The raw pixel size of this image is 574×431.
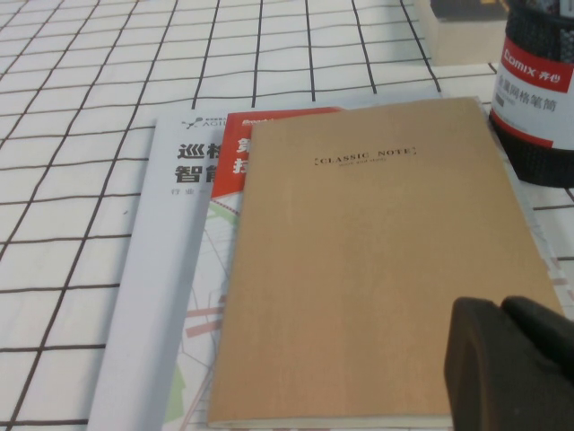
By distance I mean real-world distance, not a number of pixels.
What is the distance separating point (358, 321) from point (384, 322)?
0.037 ft

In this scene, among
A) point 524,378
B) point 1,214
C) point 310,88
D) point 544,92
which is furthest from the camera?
point 310,88

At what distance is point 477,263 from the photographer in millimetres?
257

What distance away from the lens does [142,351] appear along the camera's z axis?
0.265m

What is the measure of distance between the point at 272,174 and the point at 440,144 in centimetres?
10.2

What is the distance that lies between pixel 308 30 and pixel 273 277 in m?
0.327

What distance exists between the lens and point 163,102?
453 mm

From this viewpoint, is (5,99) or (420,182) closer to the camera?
(420,182)

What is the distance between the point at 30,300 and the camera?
0.306 metres

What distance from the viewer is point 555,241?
11.42 inches

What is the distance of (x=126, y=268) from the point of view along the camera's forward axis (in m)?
0.306

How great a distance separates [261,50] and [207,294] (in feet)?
0.972

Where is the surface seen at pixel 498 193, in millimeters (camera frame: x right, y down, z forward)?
(111, -14, 290)

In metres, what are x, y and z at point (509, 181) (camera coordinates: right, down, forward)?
(0.120, -0.021, 0.298)

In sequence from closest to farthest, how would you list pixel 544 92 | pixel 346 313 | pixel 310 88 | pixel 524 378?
pixel 524 378 → pixel 346 313 → pixel 544 92 → pixel 310 88

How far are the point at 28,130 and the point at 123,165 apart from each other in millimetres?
111

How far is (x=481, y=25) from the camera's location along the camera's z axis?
418mm

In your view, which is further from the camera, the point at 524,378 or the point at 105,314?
the point at 105,314

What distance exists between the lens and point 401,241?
27.4 cm

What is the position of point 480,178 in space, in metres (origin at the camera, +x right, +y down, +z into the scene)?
(0.105, -0.023, 0.301)

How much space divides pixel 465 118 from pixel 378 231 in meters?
0.113

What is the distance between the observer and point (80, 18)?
616mm

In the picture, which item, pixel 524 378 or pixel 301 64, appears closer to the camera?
pixel 524 378
